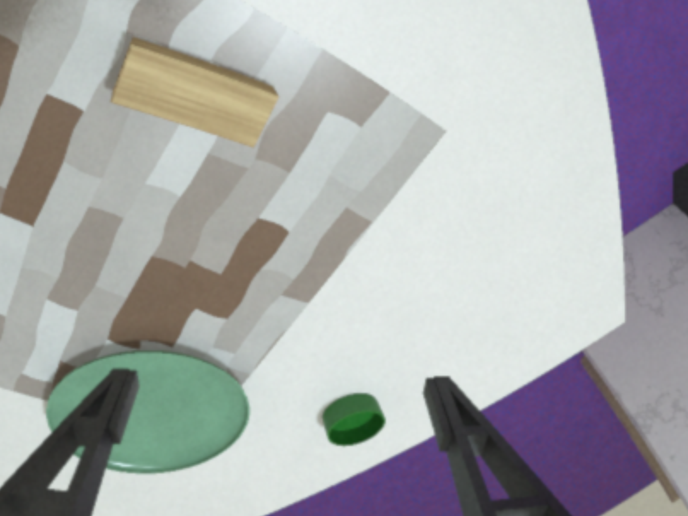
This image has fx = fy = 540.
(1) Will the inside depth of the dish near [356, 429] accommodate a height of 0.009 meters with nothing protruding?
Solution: yes
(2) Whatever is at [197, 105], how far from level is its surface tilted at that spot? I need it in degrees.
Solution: about 0°
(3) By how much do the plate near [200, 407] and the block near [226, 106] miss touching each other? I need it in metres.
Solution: about 0.162 meters
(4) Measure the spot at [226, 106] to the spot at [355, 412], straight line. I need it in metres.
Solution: about 0.286 meters
